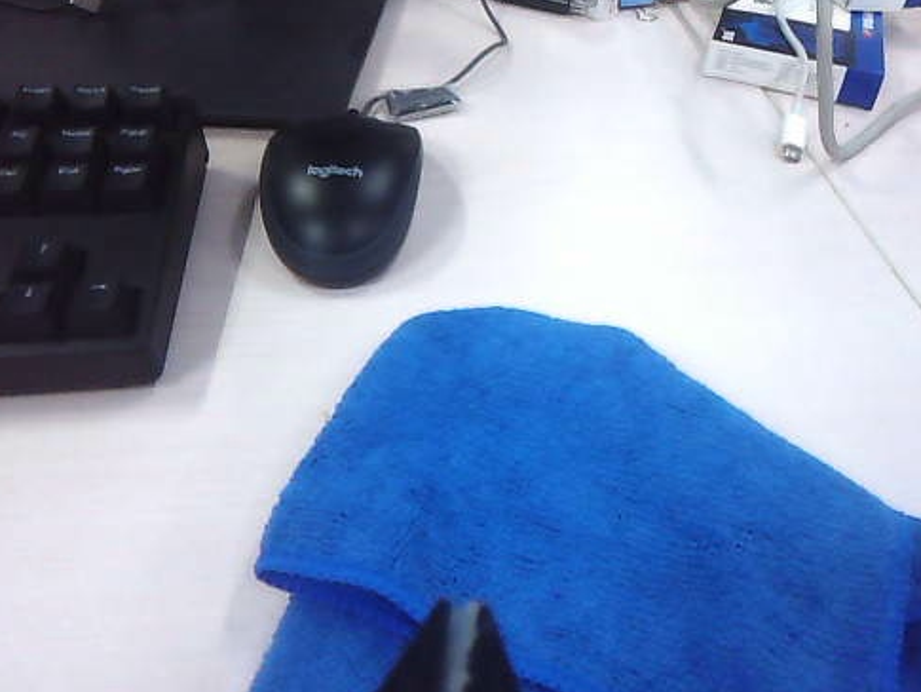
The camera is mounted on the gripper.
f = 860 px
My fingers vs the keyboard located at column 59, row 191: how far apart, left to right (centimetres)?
15.9cm left.

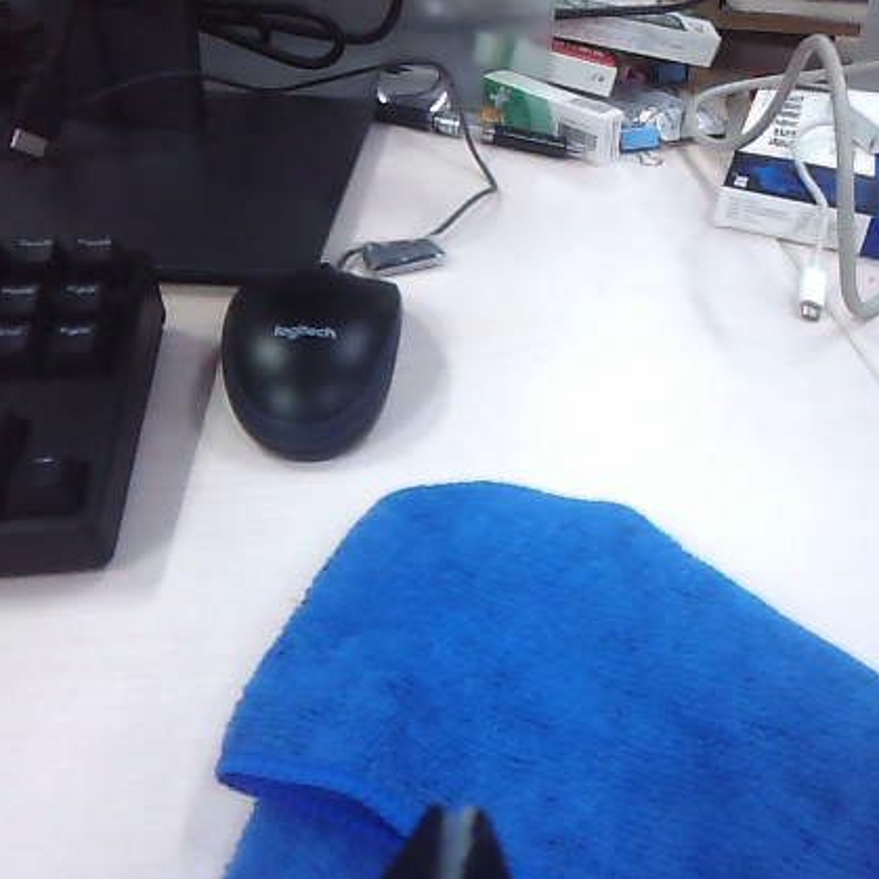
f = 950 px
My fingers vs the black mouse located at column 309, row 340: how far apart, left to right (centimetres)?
7.4cm left.

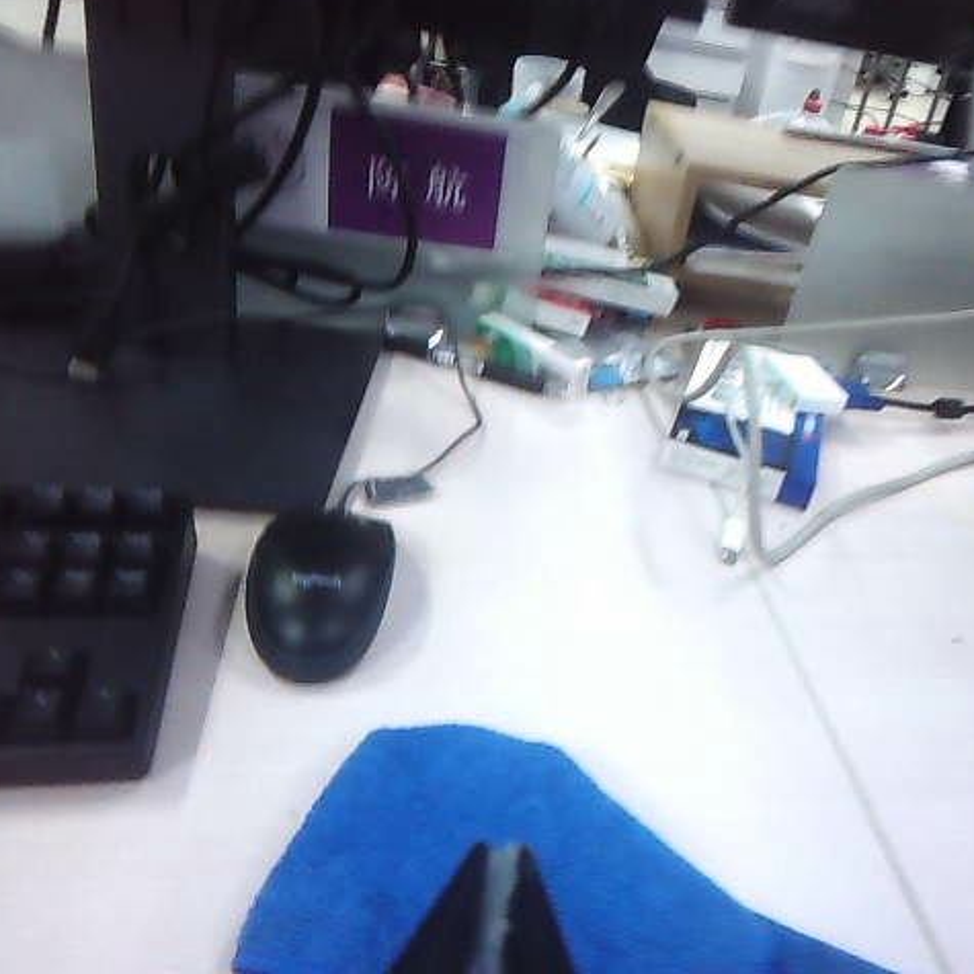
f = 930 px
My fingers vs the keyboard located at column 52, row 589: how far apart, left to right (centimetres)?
20.4cm left.

